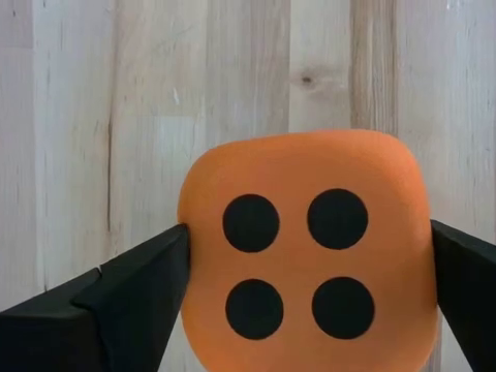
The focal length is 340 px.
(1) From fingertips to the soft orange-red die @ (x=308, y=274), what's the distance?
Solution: 0.7 in
